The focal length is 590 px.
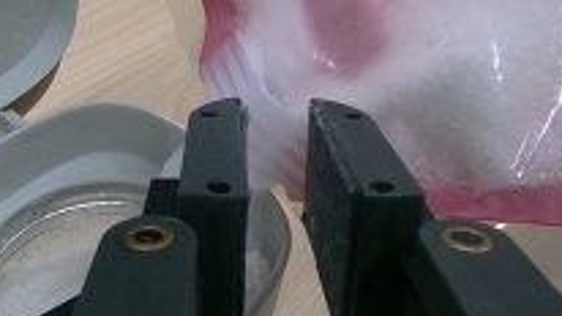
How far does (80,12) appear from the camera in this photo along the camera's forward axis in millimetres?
363

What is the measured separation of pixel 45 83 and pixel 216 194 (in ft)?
0.32

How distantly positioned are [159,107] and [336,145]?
0.23m

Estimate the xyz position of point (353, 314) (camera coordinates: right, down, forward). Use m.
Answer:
(0.010, 0.022, 0.086)

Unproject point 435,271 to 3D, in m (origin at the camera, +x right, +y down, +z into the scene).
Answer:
(0.018, 0.013, 0.072)

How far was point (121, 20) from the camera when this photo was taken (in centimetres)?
36.4

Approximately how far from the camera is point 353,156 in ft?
0.30

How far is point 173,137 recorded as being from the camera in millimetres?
152

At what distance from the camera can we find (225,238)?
0.266 ft

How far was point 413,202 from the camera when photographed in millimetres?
81

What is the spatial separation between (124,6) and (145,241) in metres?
0.33

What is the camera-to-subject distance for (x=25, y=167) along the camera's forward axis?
147mm

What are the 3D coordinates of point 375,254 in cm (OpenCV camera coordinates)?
(1.3, 1.3, 8.3)

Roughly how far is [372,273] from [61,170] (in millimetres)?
102

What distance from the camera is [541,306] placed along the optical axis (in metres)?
0.07

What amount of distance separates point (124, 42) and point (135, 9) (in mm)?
38

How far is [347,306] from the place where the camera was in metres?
0.09

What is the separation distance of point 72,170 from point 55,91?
6.58 inches
